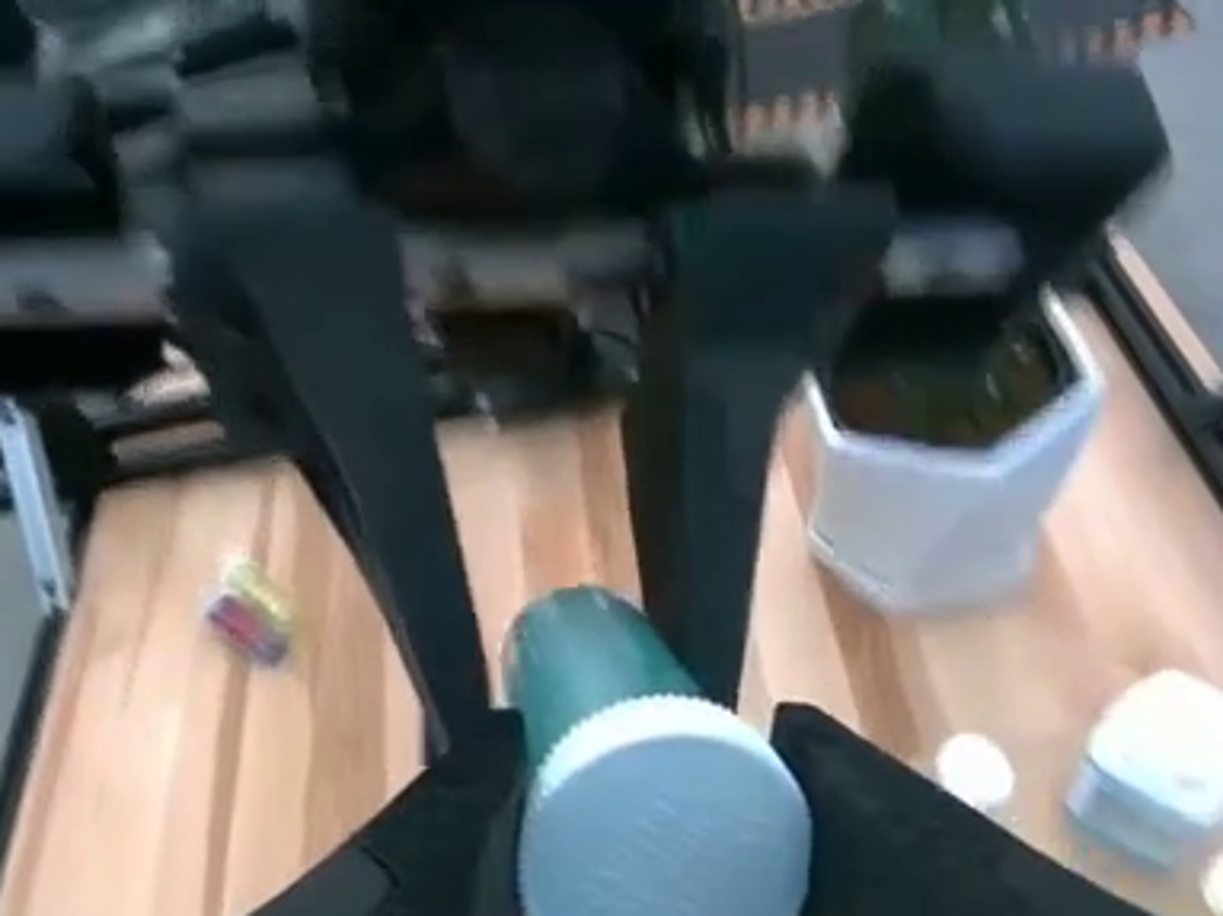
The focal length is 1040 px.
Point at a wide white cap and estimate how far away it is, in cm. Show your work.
Position in the image: (665, 831)
Opposite edges: (521, 835), (807, 861)
Apparent size = √((807 − 521)² + (861 − 835)²) = 287 px
Physical size ≈ 2.5 cm
Distance from the camera = focal length × physical size / apparent size = 1040 × 2.5 / 287 = 9.1 cm
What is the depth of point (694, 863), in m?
0.087
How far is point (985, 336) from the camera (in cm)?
19.0
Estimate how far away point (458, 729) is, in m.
0.130
